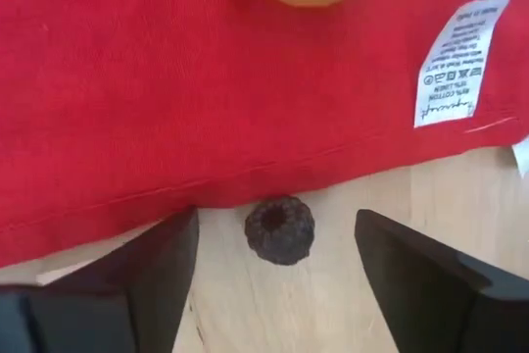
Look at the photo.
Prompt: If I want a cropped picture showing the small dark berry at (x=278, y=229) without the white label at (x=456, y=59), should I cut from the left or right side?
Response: right

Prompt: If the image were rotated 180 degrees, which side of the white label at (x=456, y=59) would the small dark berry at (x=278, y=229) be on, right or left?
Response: right

